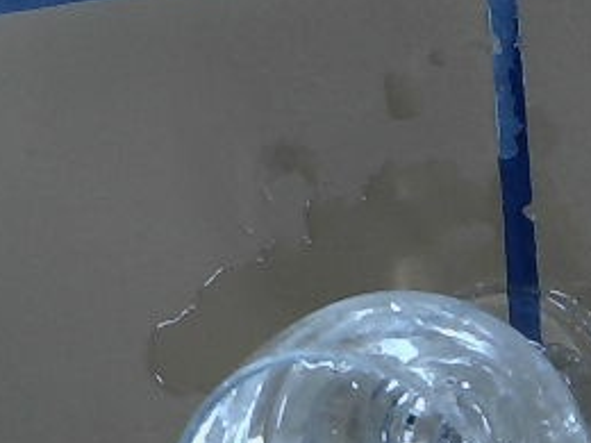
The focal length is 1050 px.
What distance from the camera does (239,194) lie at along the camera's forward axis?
1.329 ft

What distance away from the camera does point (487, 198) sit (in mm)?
373

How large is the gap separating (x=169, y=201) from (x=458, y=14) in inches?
5.21

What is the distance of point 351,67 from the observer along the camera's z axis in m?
0.39

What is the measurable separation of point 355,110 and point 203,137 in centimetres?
6.3

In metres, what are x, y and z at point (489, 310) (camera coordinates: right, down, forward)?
(0.066, 0.030, 0.372)

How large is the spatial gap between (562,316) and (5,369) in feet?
0.74

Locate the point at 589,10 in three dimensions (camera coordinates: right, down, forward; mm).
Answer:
(100, -72, 363)

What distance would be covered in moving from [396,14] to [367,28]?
0.039ft

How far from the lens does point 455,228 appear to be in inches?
14.84

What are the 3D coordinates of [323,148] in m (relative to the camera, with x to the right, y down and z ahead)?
(0.011, -0.027, 0.394)

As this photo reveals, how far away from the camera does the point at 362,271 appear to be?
388 millimetres

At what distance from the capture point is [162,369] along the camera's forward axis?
0.41m

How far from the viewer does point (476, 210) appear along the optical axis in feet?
1.23

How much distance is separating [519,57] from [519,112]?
19 mm

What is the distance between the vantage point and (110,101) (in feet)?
1.40

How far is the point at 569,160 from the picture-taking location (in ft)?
1.20

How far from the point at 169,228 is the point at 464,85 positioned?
0.13 meters
